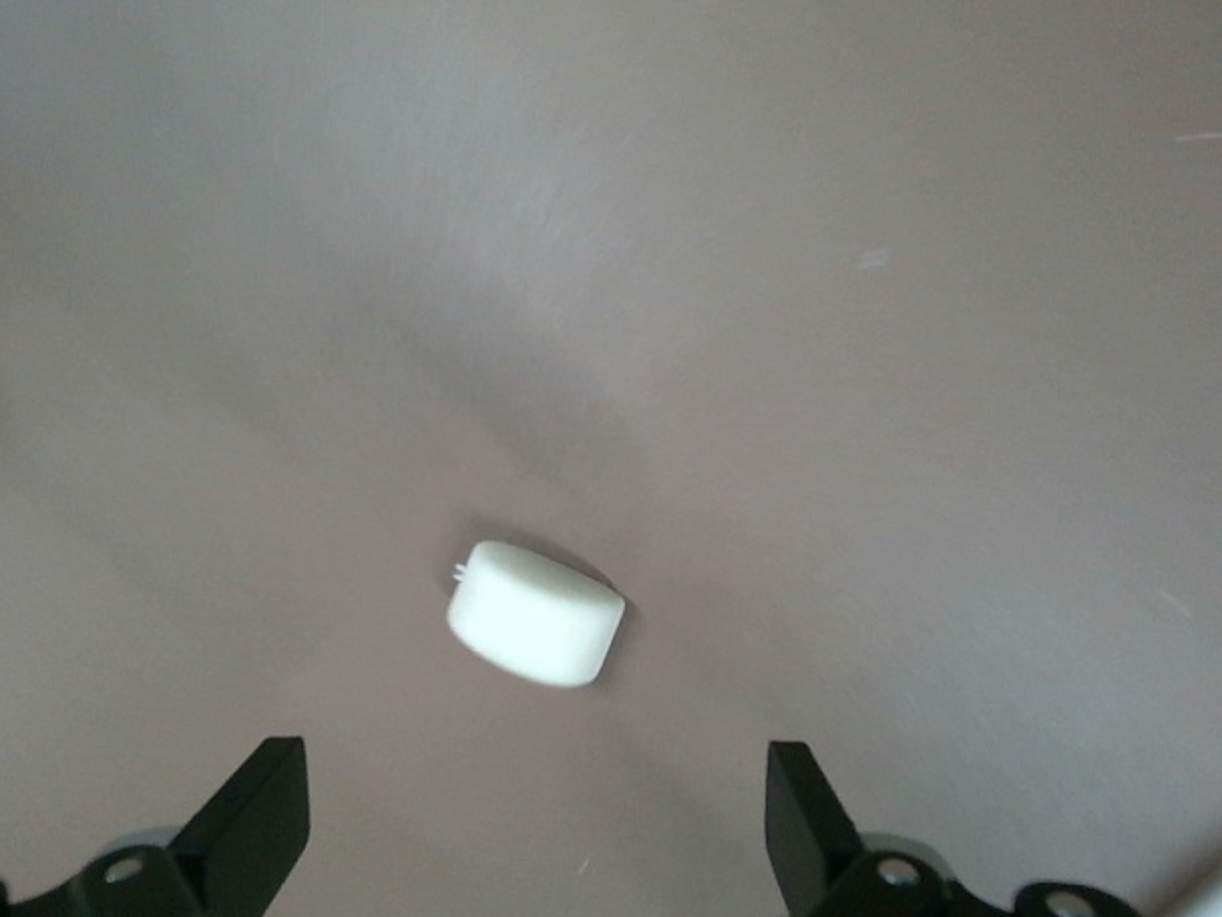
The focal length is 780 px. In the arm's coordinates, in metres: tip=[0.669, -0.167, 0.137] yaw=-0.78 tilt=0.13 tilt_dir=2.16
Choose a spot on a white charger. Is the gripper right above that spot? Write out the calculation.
White charger: at (535, 614)
Going straight down, the gripper lands at: (597, 645)
Gap right in the image: about -0.020 m
Gap up in the image: about 0.012 m
Image right, in the arm's axes = (cos(yaw), sin(yaw)) = (cos(-0.78), sin(-0.78)) = (0.711, -0.703)
Image up, in the arm's axes = (-sin(yaw), cos(yaw)) = (0.703, 0.711)
Move = gap right * image right + gap up * image up = -0.020 * (0.711, -0.703) + 0.012 * (0.703, 0.711) = (-0.006, 0.023) m
New position = tip + move = (0.669, -0.167) + (-0.006, 0.023) = (0.663, -0.144) m
Distance to move = sqrt((-0.006)^2 + 0.023^2) = 0.024 m
Lined up (within 0.02 m)? 0.024 >= 0.02, so no
